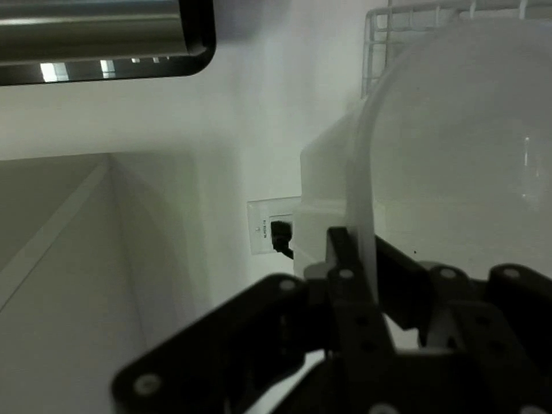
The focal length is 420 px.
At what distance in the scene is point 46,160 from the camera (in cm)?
44.8

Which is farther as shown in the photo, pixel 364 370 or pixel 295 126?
pixel 295 126

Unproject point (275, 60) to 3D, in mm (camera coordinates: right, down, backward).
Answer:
(-1, -158, -453)

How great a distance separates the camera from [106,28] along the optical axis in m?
0.269

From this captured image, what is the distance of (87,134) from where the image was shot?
45.9cm

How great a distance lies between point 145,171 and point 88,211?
0.339 ft

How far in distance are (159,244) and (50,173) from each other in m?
0.152

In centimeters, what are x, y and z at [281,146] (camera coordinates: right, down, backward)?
(0.6, -6.9, -48.6)

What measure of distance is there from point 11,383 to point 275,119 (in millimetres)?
343

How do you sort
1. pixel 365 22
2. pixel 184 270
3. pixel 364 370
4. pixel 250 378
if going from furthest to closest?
pixel 184 270 > pixel 365 22 > pixel 250 378 > pixel 364 370

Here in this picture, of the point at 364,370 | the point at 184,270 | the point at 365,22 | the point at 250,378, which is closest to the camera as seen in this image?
the point at 364,370

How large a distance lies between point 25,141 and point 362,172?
43.2 cm

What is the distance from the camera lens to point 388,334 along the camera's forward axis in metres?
0.092

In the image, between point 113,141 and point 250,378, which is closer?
point 250,378

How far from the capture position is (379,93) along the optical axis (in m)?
0.152

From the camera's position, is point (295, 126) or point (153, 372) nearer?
point (153, 372)

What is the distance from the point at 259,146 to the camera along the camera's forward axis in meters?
0.484

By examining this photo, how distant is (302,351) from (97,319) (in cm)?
31.5

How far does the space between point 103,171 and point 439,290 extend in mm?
406

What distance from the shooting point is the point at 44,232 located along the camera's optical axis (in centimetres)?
29.7

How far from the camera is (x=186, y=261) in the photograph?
525mm

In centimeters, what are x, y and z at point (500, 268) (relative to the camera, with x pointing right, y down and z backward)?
(6.8, 1.8, -12.7)

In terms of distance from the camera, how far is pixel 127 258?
509mm
